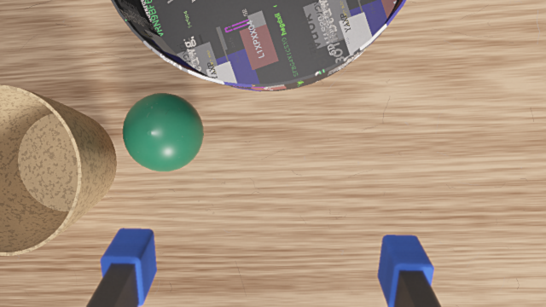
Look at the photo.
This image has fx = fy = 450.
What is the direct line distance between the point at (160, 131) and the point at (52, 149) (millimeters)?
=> 84 mm.
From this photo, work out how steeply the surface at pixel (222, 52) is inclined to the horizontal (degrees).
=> 0 degrees.
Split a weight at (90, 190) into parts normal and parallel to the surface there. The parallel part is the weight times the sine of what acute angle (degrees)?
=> 82 degrees.
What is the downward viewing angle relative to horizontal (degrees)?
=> 83 degrees.
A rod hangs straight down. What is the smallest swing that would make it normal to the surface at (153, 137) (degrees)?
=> 8 degrees.
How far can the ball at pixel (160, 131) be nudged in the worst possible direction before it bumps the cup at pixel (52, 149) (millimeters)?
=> 12 mm.
